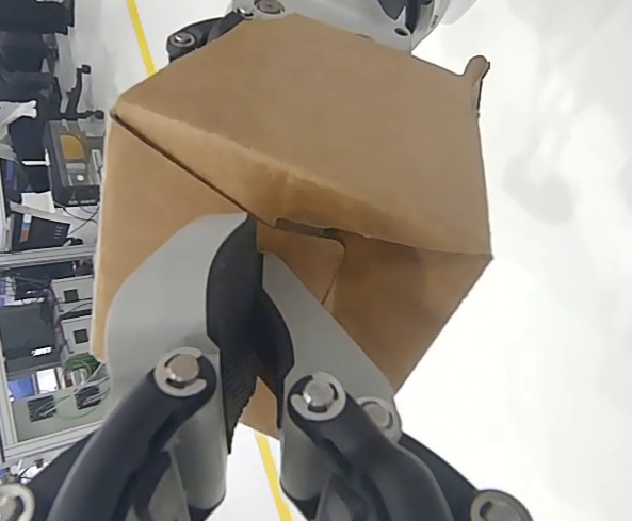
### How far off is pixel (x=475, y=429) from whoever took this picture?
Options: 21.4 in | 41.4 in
21.4 in

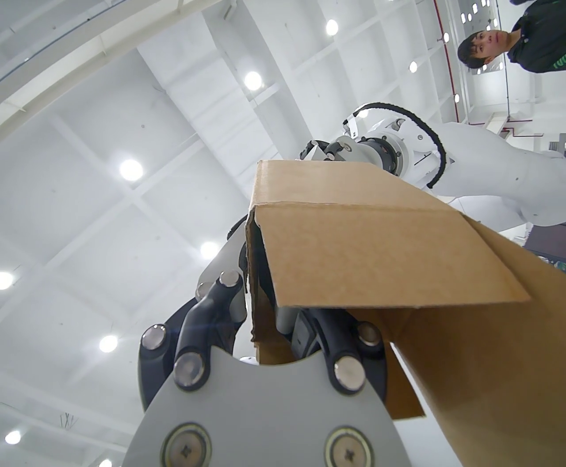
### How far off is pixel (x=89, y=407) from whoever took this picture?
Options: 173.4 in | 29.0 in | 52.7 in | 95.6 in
173.4 in

